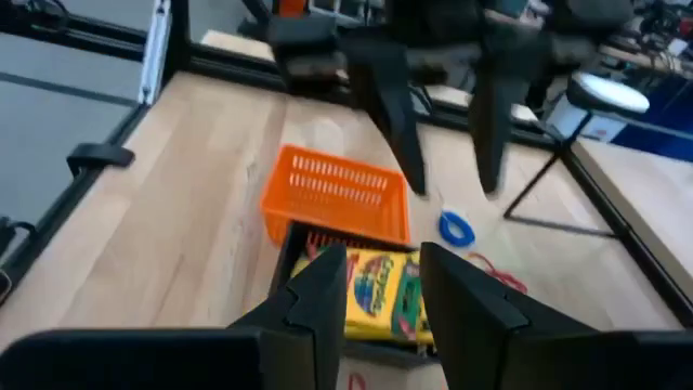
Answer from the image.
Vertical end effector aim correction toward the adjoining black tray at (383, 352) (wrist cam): Down
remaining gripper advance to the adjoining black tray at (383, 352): 0.114 metres
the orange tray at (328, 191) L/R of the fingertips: Left
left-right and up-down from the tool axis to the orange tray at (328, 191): 0.036 metres left, 0.094 metres down
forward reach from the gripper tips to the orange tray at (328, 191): 0.320 metres
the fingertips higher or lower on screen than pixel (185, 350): Higher
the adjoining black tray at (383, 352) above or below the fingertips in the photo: Below
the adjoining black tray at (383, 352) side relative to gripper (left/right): Right
